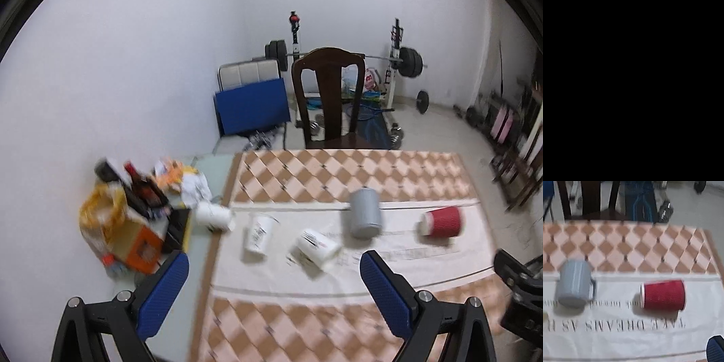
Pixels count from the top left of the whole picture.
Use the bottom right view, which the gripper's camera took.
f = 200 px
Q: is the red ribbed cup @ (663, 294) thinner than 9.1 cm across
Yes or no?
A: No.
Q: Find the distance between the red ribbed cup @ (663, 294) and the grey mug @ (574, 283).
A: ~21.7 cm.
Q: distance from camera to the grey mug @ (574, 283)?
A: ~46.1 cm.
